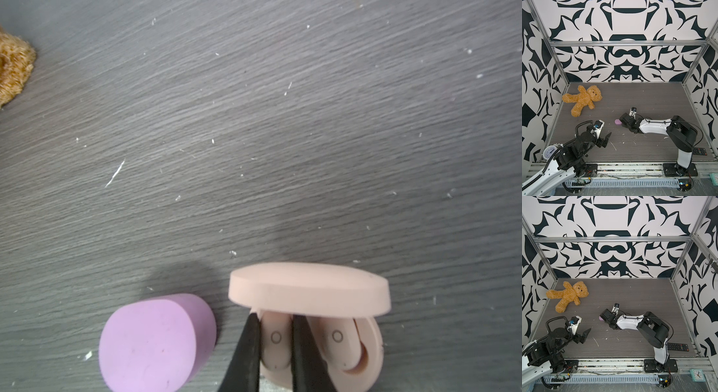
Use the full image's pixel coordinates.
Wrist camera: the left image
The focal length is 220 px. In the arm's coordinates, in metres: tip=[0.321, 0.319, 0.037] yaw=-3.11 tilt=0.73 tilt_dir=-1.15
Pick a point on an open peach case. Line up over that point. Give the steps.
Open peach case: pixel (372, 346)
Spot straight below the gripper: (274, 323)
Error right in the image ≈ 0.040 m
Error up in the image ≈ -0.008 m
Image right, in the arm's axes = (cos(yaw), sin(yaw)) = (cos(-3.11), sin(-3.11)) = (-1.000, -0.032)
Image up, in the arm's axes = (-sin(yaw), cos(yaw)) = (0.032, -1.000)
Move = error right × image right + error up × image up = 0.040 × (-1.000, -0.032) + (-0.008) × (0.032, -1.000) = (-0.040, 0.007) m
New position = tip + move = (0.321, 0.319) + (-0.040, 0.007) = (0.281, 0.326) m
Distance to move = √((-0.040)² + 0.007²) = 0.041 m
Lined up before moving (within 0.02 m)? 0.041 ≥ 0.02, so no
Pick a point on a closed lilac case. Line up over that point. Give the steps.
Closed lilac case: pixel (157, 342)
Spot straight below the gripper: (274, 323)
Error right in the image ≈ -0.058 m
Error up in the image ≈ -0.012 m
Image right, in the arm's axes = (cos(yaw), sin(yaw)) = (cos(-3.11), sin(-3.11)) = (-1.000, -0.032)
Image up, in the arm's axes = (-sin(yaw), cos(yaw)) = (0.032, -1.000)
Move = error right × image right + error up × image up = -0.058 × (-1.000, -0.032) + (-0.012) × (0.032, -1.000) = (0.058, 0.014) m
New position = tip + move = (0.321, 0.319) + (0.058, 0.014) = (0.379, 0.333) m
Distance to move = √(0.058² + 0.014²) = 0.060 m
Lined up before moving (within 0.02 m)? 0.060 ≥ 0.02, so no
